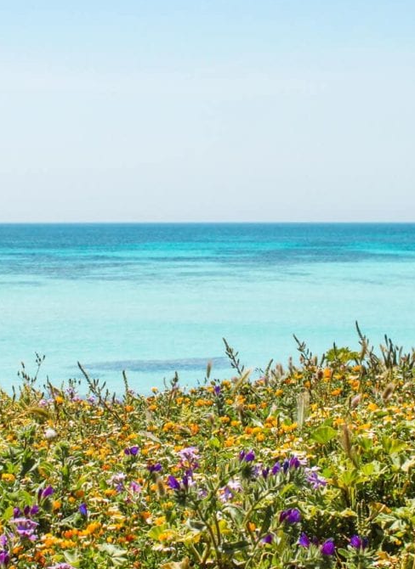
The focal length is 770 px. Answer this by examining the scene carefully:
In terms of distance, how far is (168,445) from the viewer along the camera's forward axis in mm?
5109

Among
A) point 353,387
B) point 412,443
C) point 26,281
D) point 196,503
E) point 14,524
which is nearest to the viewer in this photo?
point 196,503

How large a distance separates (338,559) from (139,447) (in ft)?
6.65

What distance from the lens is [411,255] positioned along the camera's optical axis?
71123 millimetres

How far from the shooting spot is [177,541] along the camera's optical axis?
3533 mm

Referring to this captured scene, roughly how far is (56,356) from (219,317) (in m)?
8.09

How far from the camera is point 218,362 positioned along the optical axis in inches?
727

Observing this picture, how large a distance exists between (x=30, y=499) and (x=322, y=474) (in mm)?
1631

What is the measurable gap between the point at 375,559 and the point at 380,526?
757mm

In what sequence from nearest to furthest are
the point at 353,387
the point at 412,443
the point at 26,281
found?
the point at 412,443, the point at 353,387, the point at 26,281

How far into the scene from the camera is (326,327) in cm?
2508

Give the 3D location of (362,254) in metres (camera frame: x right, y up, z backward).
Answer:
(14.66, 2.83, -72.33)

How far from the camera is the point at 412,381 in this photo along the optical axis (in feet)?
21.5

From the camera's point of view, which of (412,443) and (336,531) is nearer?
(336,531)

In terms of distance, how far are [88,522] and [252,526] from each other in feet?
3.73

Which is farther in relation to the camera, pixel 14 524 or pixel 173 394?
pixel 173 394

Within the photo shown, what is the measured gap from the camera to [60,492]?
4.51m

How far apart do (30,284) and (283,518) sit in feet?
123

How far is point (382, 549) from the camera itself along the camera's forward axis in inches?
153

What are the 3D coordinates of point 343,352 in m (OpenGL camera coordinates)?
(1.30, -0.66, -7.32)

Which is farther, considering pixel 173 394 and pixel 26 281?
pixel 26 281

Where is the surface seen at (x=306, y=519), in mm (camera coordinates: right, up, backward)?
(523, -1242, -3975)

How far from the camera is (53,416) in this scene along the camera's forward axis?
6.58 m
